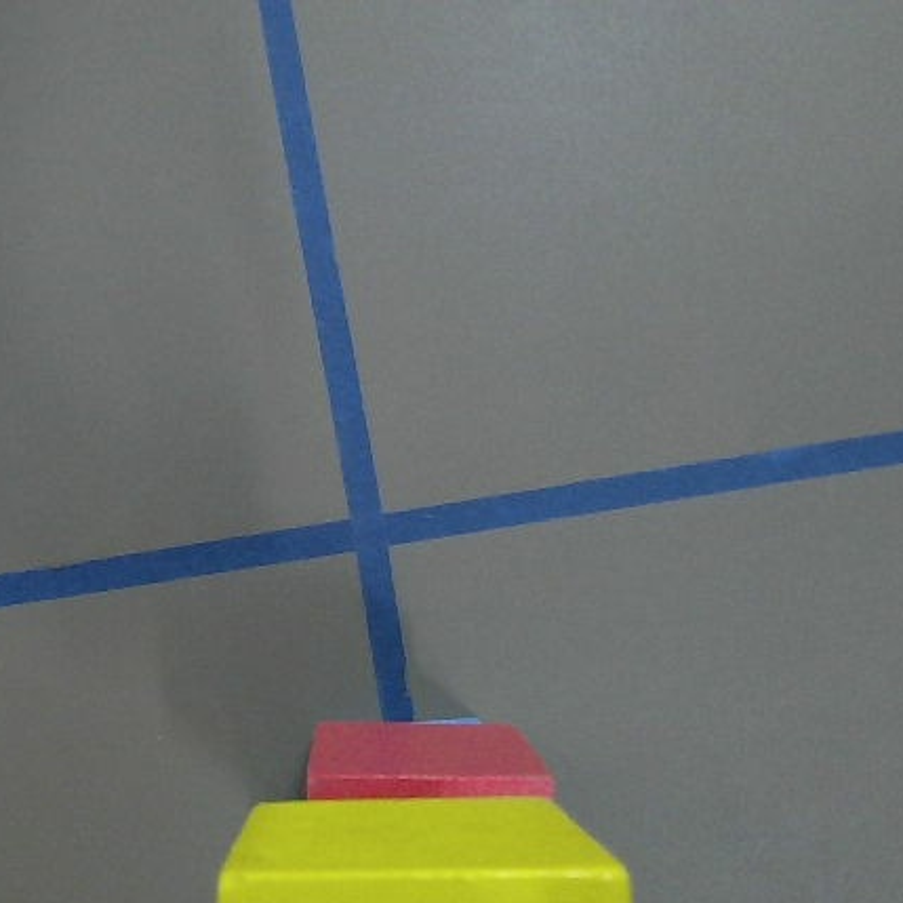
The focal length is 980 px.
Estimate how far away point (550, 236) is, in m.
0.297
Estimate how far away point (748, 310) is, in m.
0.295
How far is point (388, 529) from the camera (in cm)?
29.7
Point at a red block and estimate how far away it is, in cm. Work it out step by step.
Position in the image: (504, 758)
Endpoints: (310, 760), (542, 760)
Span in pixels = 542 - 310 = 232 px
Physical span ≈ 5.2 cm
Distance from the camera = focal length · physical span / span in pixels = 980 · 5.2 / 232 = 22.0 cm
